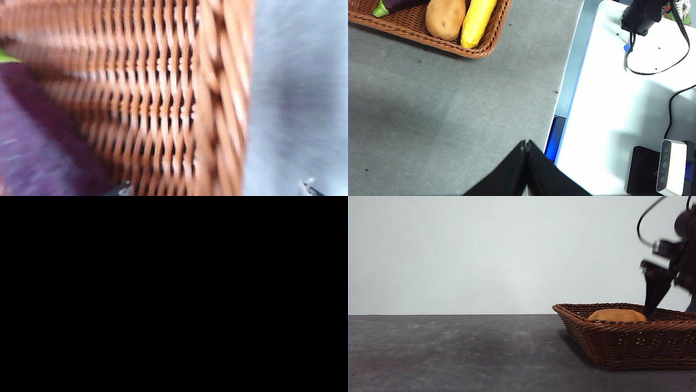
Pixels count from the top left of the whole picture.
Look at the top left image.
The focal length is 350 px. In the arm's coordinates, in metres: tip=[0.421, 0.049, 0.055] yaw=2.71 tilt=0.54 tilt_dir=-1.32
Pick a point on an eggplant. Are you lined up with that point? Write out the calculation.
Eggplant: at (34, 148)
Spot straight below the gripper: (221, 191)
Gap right in the image ≈ -0.075 m
Gap up in the image ≈ 0.014 m
Image right, in the arm's axes = (cos(yaw), sin(yaw)) = (cos(2.71), sin(2.71)) = (-0.908, 0.418)
Image up, in the arm's axes = (-sin(yaw), cos(yaw)) = (-0.418, -0.908)
Move = gap right × image right + gap up × image up = -0.075 × (-0.908, 0.418) + 0.014 × (-0.418, -0.908) = (0.062, -0.044) m
Goal = tip + move = (0.421, 0.049) + (0.062, -0.044) = (0.483, 0.005) m
Length of the move = √(0.062² + (-0.044)²) = 0.076 m
Lined up (within 0.02 m)? 0.076 ≥ 0.02, so no
